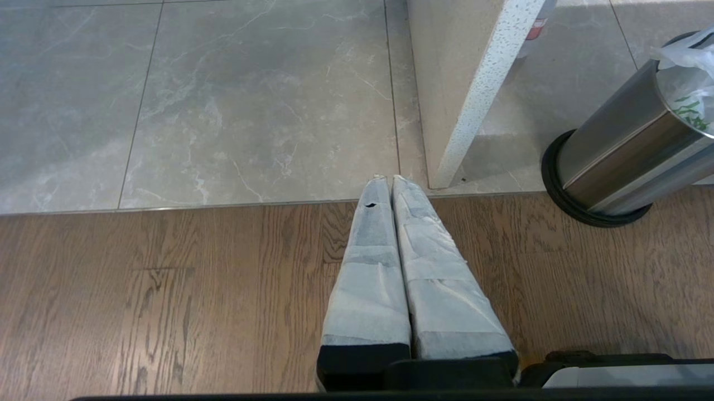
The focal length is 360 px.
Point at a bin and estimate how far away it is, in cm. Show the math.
Pixel: (618, 156)
Opposite edges: (604, 103), (677, 189)
Apparent size = sqrt((677 - 604)**2 + (189 - 103)**2) = 113 px
Real size ~ 18.9 cm
Depth = focal length * real size / apparent size = 360 * 18.9 / 113 = 60.2 cm
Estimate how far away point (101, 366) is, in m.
0.694
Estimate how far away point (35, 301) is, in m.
0.740
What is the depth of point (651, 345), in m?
0.687
